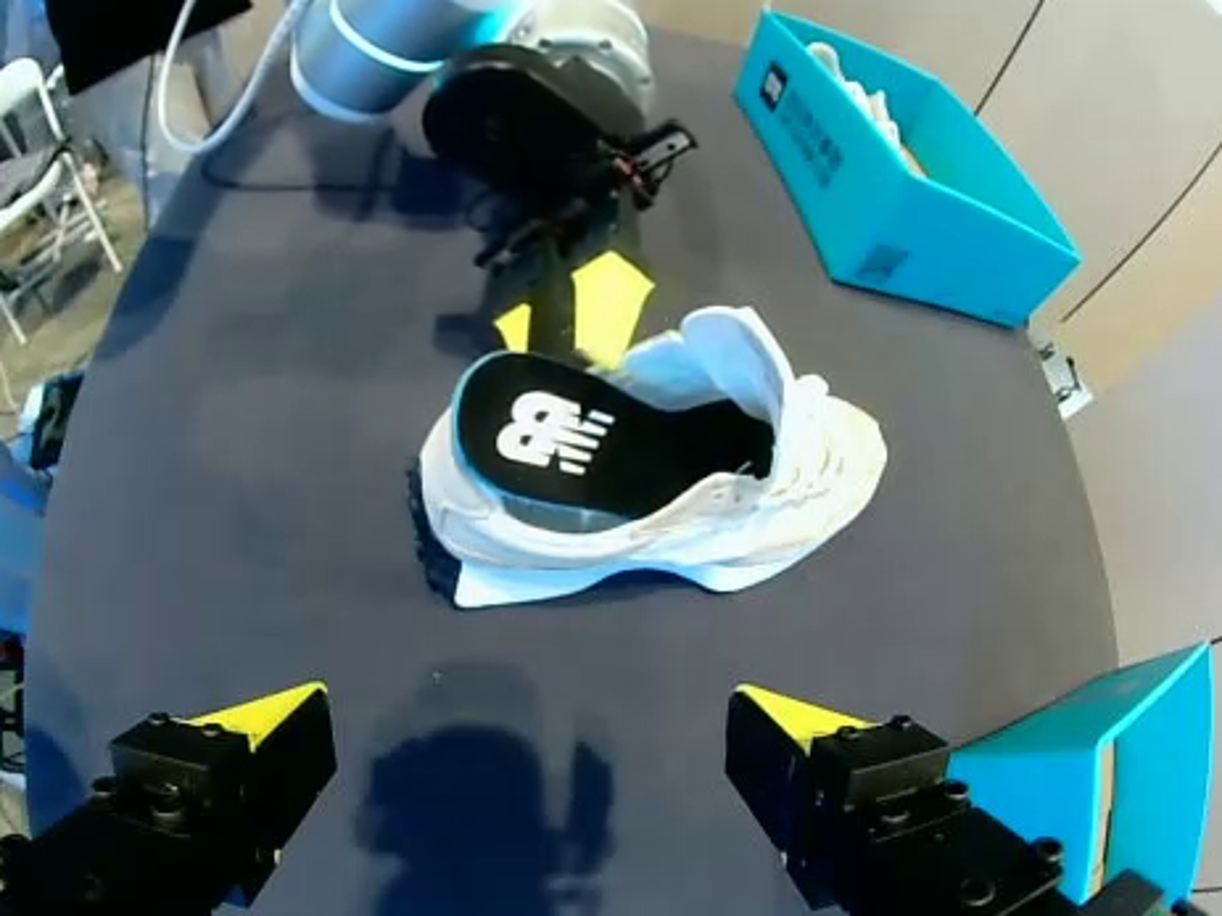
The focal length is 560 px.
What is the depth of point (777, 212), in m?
0.461
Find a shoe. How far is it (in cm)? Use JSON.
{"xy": [711, 426], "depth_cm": 24.8}
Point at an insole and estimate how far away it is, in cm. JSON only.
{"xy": [545, 431], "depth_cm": 19.9}
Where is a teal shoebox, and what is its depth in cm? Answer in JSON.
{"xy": [962, 238], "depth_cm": 34.9}
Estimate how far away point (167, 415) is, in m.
0.331
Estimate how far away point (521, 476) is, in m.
0.195
